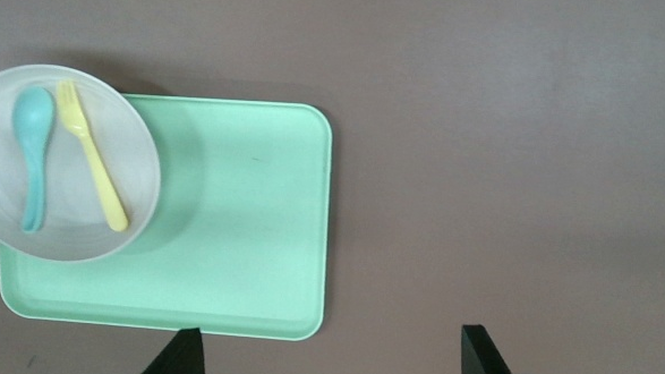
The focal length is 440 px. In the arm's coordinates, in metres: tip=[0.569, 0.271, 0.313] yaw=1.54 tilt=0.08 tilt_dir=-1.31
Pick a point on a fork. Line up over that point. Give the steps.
Fork: pixel (70, 111)
Spot straight below the gripper: (371, 190)
Offset right in the picture ≈ -0.307 m
Offset up in the picture ≈ 0.088 m
Picture right, in the arm's axes = (cos(yaw), sin(yaw)) = (cos(1.54), sin(1.54)) = (0.031, 1.000)
Picture up, in the arm's axes = (-sin(yaw), cos(yaw)) = (-1.000, 0.031)
Move = offset right * picture right + offset up * picture up = -0.307 * (0.031, 1.000) + 0.088 * (-1.000, 0.031) = (-0.098, -0.304) m
New position = tip + move = (0.569, 0.271) + (-0.098, -0.304) = (0.471, -0.033) m
Length of the move = sqrt((-0.098)^2 + (-0.304)^2) = 0.319 m
Already lined up (within 0.02 m)? 0.319 >= 0.02, so no
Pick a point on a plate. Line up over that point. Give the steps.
Plate: pixel (76, 232)
Spot straight below the gripper: (371, 190)
Offset right in the picture ≈ -0.329 m
Offset up in the picture ≈ -0.046 m
Picture right, in the arm's axes = (cos(yaw), sin(yaw)) = (cos(1.54), sin(1.54)) = (0.031, 1.000)
Picture up, in the arm's axes = (-sin(yaw), cos(yaw)) = (-1.000, 0.031)
Move = offset right * picture right + offset up * picture up = -0.329 * (0.031, 1.000) + (-0.046) * (-1.000, 0.031) = (0.036, -0.330) m
New position = tip + move = (0.569, 0.271) + (0.036, -0.330) = (0.605, -0.059) m
Length of the move = sqrt(0.036^2 + (-0.330)^2) = 0.332 m
Already lined up (within 0.02 m)? 0.332 >= 0.02, so no
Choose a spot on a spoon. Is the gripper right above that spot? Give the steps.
Spoon: pixel (33, 116)
Spot straight below the gripper: (371, 190)
Offset right in the picture ≈ -0.346 m
Offset up in the picture ≈ 0.083 m
Picture right, in the arm's axes = (cos(yaw), sin(yaw)) = (cos(1.54), sin(1.54)) = (0.031, 1.000)
Picture up, in the arm's axes = (-sin(yaw), cos(yaw)) = (-1.000, 0.031)
Move = offset right * picture right + offset up * picture up = -0.346 * (0.031, 1.000) + 0.083 * (-1.000, 0.031) = (-0.094, -0.343) m
New position = tip + move = (0.569, 0.271) + (-0.094, -0.343) = (0.475, -0.072) m
Length of the move = sqrt((-0.094)^2 + (-0.343)^2) = 0.356 m
Lined up (within 0.02 m)? 0.356 >= 0.02, so no
